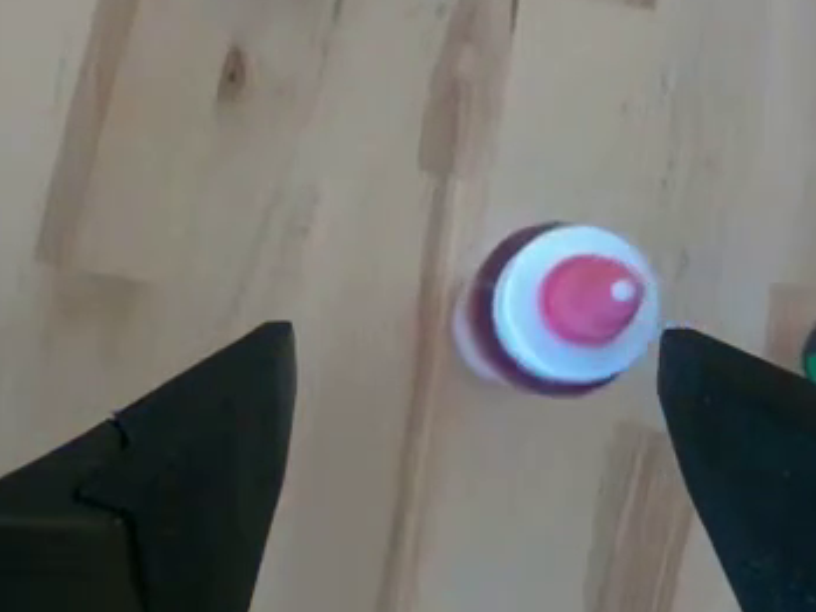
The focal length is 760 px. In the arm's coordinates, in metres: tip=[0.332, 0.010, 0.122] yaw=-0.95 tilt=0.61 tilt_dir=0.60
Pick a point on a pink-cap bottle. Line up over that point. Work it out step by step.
Pink-cap bottle: at (566, 309)
Spot straight below the gripper: (442, 391)
Offset right in the picture ≈ 0.016 m
Offset up in the picture ≈ 0.008 m
Picture right, in the arm's axes = (cos(yaw), sin(yaw)) = (cos(-0.95), sin(-0.95)) = (0.582, -0.813)
Picture up, in the arm's axes = (-sin(yaw), cos(yaw)) = (0.813, 0.582)
Move = offset right × picture right + offset up × picture up = 0.016 × (0.582, -0.813) + 0.008 × (0.813, 0.582) = (0.016, -0.008) m
Target = tip + move = (0.332, 0.010) + (0.016, -0.008) = (0.348, 0.002) m
Distance to move = √(0.016² + (-0.008)²) = 0.018 m
Lined up before the move (within 0.02 m)? 0.018 < 0.02, so yes
